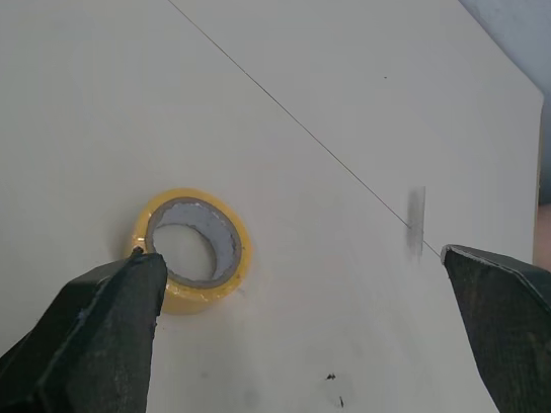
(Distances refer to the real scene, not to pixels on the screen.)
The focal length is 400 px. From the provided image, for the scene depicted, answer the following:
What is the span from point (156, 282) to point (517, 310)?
0.07 meters

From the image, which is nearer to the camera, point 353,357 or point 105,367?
point 105,367

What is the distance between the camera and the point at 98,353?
0.198ft

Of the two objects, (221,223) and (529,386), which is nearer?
(529,386)

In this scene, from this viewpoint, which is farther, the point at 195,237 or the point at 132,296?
the point at 195,237

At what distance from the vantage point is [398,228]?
0.783ft

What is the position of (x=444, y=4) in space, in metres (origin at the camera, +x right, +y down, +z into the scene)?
(0.195, -0.234, 0.464)

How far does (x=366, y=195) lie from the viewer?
236 millimetres

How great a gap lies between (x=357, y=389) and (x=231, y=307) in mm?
66

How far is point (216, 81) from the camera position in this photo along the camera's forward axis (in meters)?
0.21

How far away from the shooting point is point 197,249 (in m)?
0.16

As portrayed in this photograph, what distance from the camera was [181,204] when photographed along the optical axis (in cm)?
15.4

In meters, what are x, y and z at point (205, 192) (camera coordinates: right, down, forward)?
(-0.028, -0.006, 0.159)

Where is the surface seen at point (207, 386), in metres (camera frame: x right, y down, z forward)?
(-0.024, 0.062, 0.136)

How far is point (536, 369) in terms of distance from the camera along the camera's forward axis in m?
0.06

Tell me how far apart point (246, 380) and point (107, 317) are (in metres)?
0.10

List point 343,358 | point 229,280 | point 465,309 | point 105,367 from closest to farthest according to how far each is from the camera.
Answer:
1. point 105,367
2. point 465,309
3. point 229,280
4. point 343,358

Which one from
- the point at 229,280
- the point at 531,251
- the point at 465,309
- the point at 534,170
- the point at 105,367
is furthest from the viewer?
the point at 534,170

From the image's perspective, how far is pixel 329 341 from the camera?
173 mm

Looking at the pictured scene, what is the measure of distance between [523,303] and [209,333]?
0.353 feet

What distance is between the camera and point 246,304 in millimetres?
161

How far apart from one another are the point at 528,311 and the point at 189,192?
119 mm

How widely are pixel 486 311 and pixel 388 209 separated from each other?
166 millimetres
